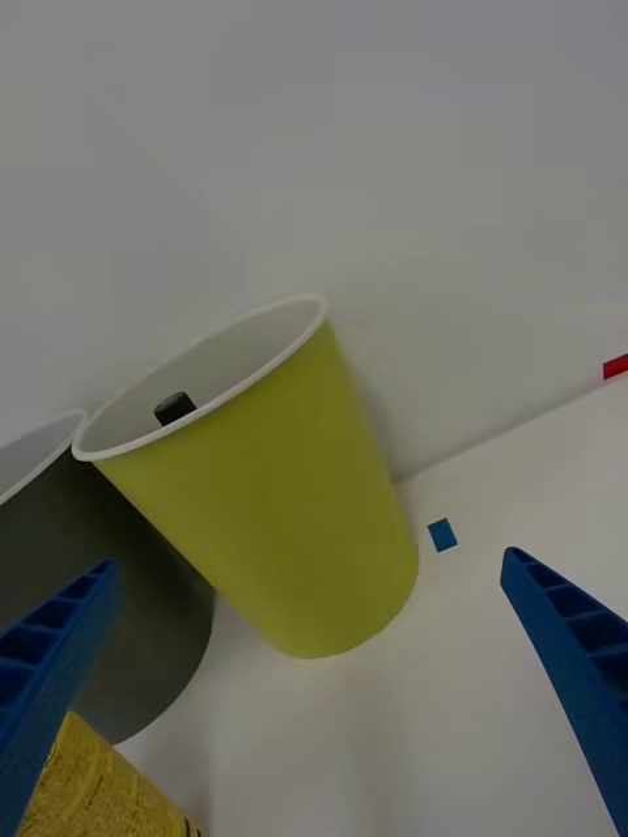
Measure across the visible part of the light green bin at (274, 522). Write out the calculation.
True size ≈ 28.4 cm
Opposite edges: (183, 353), (365, 640)
Apparent size = sqrt((365 - 183)^2 + (640 - 353)^2) = 340 px
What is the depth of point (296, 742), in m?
0.35
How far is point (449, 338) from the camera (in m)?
0.49
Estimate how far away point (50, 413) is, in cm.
47.5
